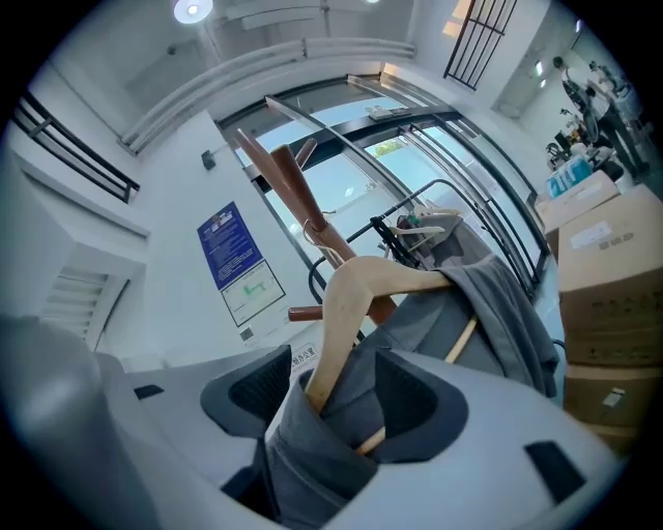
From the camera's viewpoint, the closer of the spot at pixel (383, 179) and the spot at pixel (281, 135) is the spot at pixel (383, 179).
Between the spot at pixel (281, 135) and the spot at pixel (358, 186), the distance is 1.248 meters.
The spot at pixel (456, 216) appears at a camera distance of 0.511 meters.
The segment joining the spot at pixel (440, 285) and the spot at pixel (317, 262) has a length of 0.588 meters.
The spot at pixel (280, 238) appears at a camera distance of 0.758 meters.
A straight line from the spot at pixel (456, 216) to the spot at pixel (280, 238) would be 0.795 meters long.
